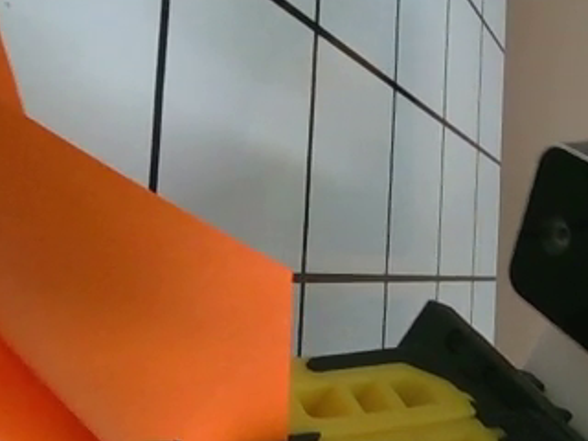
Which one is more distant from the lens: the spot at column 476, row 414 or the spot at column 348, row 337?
spot at column 348, row 337
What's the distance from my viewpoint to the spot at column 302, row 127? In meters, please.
0.283
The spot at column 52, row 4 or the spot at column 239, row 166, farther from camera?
spot at column 239, row 166
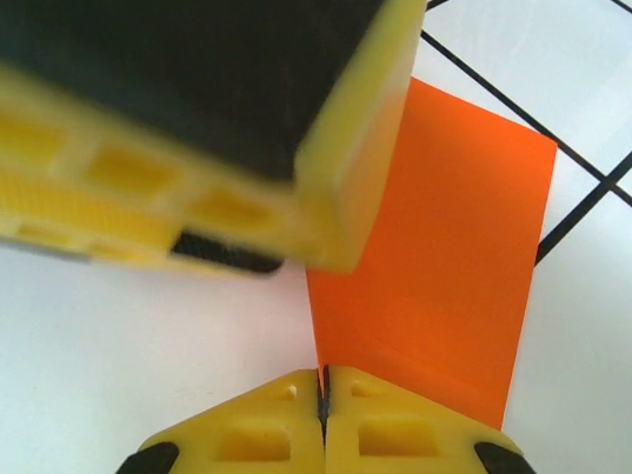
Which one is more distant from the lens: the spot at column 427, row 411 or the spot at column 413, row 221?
spot at column 413, row 221
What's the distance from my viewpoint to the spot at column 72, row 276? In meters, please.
0.120
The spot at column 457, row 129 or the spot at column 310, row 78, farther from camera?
spot at column 457, row 129
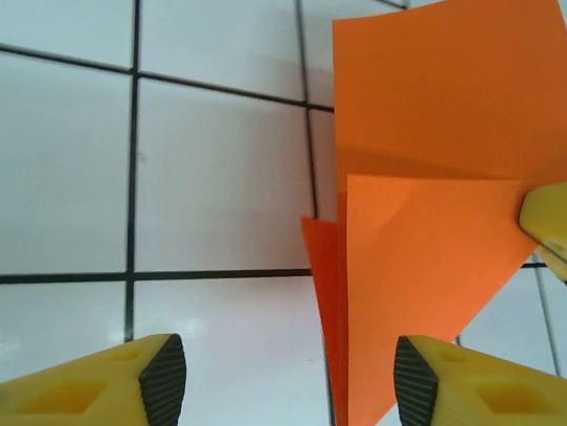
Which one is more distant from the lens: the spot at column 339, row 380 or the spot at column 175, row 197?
spot at column 175, row 197
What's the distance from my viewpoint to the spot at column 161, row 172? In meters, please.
0.200
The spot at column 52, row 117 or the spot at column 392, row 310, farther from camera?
spot at column 52, row 117
